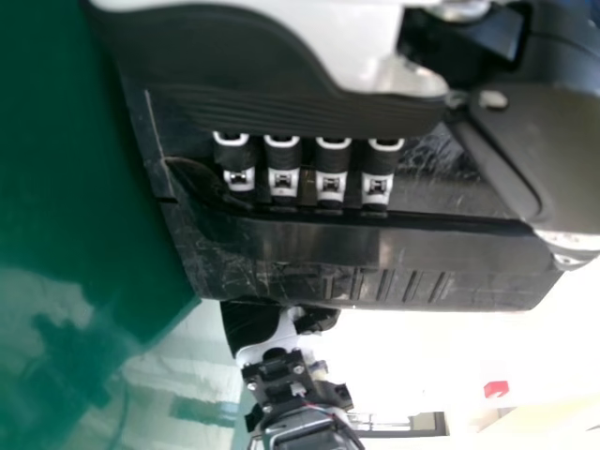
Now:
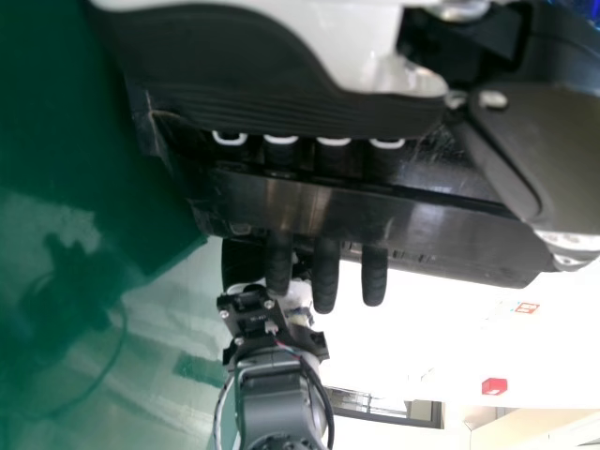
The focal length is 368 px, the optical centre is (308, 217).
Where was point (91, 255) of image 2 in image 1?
[84, 331]
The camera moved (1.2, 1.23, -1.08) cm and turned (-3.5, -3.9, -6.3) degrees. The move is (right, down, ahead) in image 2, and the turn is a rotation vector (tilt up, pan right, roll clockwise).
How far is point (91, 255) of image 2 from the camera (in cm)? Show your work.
Same point in image 1: (84, 331)
Lens distortion: too large to triangulate
Estimated depth ≈ 16.4 cm
